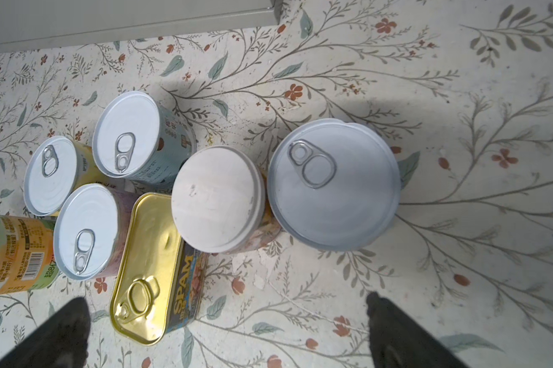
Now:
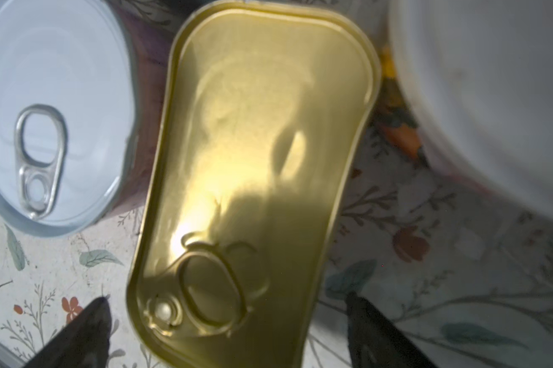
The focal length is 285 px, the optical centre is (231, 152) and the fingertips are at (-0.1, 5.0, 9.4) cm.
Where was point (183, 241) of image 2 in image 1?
[133, 279]
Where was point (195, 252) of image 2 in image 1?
[136, 282]
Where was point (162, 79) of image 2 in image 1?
[129, 218]
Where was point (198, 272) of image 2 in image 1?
[137, 291]
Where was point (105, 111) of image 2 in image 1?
[108, 230]
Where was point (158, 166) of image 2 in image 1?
[126, 250]
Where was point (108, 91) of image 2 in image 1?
[110, 223]
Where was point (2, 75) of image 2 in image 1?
[74, 218]
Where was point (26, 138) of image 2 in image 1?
[79, 242]
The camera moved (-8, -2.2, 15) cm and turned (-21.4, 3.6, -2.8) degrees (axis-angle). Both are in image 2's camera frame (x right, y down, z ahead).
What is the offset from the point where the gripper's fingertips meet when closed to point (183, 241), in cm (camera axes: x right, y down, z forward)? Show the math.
In image 1: (133, 279)
Lens distortion: small, but non-square pixels can throw off triangulation
Depth by eye ≈ 8.4 cm
Right of the camera = (x - centre x) · depth / focal length = (183 - 231) · 8.4 / 285 = -1.4 cm
Down from the camera = (y - centre y) · depth / focal length = (241 - 152) · 8.4 / 285 = 2.6 cm
Offset = (right, down, depth) - fingertips = (-1.4, 2.6, 8.4) - (-0.1, 5.0, 9.4) = (-1.3, -2.4, -1.0) cm
Between the fingers? no
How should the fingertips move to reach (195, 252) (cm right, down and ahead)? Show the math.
In image 1: (136, 282)
Lens distortion: small, but non-square pixels can throw off triangulation
Depth by eye ≈ 8.2 cm
Right of the camera ≈ -1.0 cm
Down from the camera ≈ 2.7 cm
Offset = (right, down, depth) - fingertips = (-1.0, 2.7, 8.2) - (-0.1, 5.0, 9.4) = (-0.9, -2.3, -1.2) cm
Between the fingers? no
